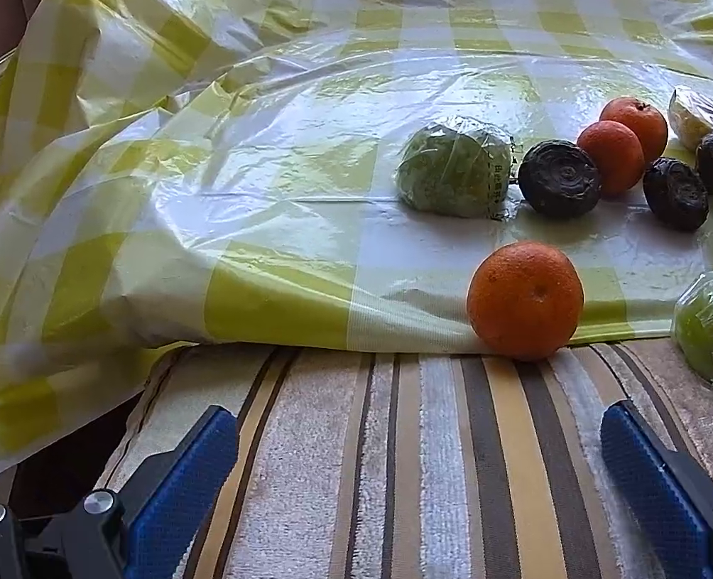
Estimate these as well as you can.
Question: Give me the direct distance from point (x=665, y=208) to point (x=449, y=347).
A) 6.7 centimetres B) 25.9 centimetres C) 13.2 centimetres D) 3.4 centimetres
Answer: C)

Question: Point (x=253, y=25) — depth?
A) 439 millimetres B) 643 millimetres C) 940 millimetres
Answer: A)

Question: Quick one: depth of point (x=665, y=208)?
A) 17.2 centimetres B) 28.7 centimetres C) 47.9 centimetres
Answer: A)

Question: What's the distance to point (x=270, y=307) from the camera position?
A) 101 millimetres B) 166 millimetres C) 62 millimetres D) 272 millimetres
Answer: B)

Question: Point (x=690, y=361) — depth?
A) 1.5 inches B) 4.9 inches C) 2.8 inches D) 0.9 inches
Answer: B)

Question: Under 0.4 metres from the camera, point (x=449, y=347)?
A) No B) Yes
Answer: B)

